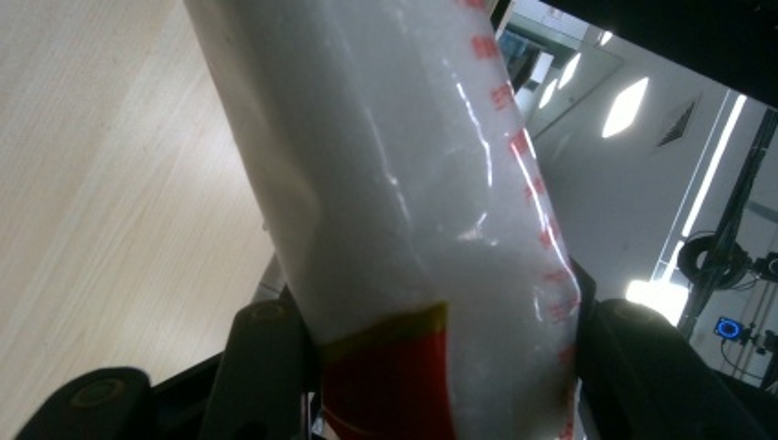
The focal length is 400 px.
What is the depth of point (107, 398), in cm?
5.4
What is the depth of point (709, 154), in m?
2.50
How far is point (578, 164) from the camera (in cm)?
331.1
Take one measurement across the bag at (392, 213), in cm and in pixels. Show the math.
Actual span ~ 4.8 cm
Opposite edges: (278, 251), (536, 166)
Apparent span = sqrt((536 - 278)**2 + (251 - 166)**2) = 272 px
